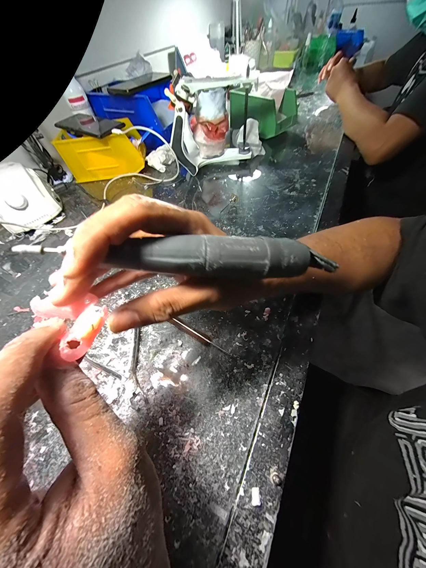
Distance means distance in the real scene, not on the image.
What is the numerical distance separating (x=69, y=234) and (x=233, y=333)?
356 millimetres

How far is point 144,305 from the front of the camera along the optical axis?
112mm

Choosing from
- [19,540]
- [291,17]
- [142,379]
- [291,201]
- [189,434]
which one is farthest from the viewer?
[291,17]

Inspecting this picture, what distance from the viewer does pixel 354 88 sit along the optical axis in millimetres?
526

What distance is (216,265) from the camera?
4.54 inches

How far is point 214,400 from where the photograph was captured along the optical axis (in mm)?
202

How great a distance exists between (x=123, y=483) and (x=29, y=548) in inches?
1.23

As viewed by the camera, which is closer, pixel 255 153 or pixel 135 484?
pixel 135 484

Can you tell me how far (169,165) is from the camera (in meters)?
0.509

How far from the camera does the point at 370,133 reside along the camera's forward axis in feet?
1.499

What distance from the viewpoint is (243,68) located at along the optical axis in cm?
93.3

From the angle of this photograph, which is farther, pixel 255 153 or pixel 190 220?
pixel 255 153

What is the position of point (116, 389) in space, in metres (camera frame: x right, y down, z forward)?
(-0.104, 0.114, 0.212)

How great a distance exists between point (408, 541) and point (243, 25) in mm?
1674

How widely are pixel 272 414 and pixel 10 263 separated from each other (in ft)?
1.501

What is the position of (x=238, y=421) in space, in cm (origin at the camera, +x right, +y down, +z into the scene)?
(2.5, 13.4, 19.0)

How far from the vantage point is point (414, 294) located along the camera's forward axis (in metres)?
0.216

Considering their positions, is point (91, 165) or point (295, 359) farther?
point (91, 165)

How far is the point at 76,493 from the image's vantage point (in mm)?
80

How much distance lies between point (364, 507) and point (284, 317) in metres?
0.233

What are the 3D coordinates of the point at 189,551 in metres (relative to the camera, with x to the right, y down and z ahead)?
(-0.018, 0.201, 0.148)

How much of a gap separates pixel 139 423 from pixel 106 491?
0.126 meters

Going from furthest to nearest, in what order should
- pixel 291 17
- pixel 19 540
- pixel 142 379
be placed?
pixel 291 17, pixel 142 379, pixel 19 540
